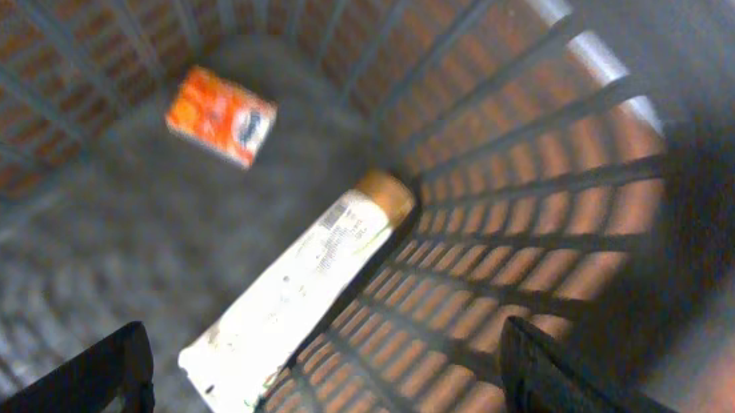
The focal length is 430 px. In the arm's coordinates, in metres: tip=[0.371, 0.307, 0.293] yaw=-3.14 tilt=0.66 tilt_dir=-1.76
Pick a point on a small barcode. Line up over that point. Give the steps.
Small barcode: pixel (334, 215)
Spot straight below the gripper: (279, 293)
Offset right in the picture ~ 0.040 m
Offset up in the picture ~ 0.059 m
Picture right, in the arm's axes = (cos(yaw), sin(yaw)) = (cos(-3.14), sin(-3.14)) = (-1.000, -0.002)
Picture up, in the arm's axes = (-sin(yaw), cos(yaw)) = (0.002, -1.000)
Move = offset right * picture right + offset up * picture up = 0.040 * (-1.000, -0.002) + 0.059 * (0.002, -1.000) = (-0.040, -0.059) m
Target = tip + move = (0.371, 0.307) + (-0.040, -0.059) = (0.331, 0.248) m
Distance to move = sqrt((-0.040)**2 + (-0.059)**2) = 0.071 m
Lined up before moving (within 0.02 m)? 0.071 >= 0.02, so no
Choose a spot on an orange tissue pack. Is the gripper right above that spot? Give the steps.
Orange tissue pack: pixel (218, 115)
Spot straight below the gripper: (279, 293)
Offset right in the picture ~ -0.053 m
Offset up in the picture ~ 0.137 m
Picture right, in the arm's axes = (cos(yaw), sin(yaw)) = (cos(-3.14), sin(-3.14)) = (-1.000, -0.002)
Picture up, in the arm's axes = (-sin(yaw), cos(yaw)) = (0.002, -1.000)
Move = offset right * picture right + offset up * picture up = -0.053 * (-1.000, -0.002) + 0.137 * (0.002, -1.000) = (0.053, -0.137) m
Target = tip + move = (0.371, 0.307) + (0.053, -0.137) = (0.424, 0.170) m
Distance to move = sqrt(0.053**2 + (-0.137)**2) = 0.147 m
Lined up (within 0.02 m)? 0.147 >= 0.02, so no
